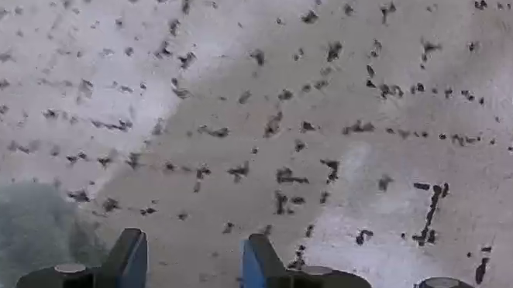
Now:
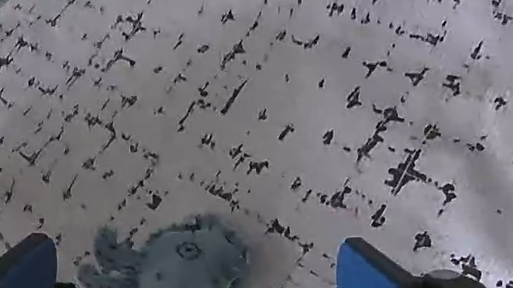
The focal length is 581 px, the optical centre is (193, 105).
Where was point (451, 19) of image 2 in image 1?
[138, 105]
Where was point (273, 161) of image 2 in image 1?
out of view
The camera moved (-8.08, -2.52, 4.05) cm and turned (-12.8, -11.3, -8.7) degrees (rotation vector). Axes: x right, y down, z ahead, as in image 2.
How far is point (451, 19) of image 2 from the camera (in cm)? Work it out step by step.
Same point in image 1: (138, 105)
Lens distortion: too large to triangulate
Depth ~ 23.6 cm
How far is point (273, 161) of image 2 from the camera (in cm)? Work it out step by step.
Same point in image 1: out of view, so can't triangulate
Depth ~ 24.8 cm
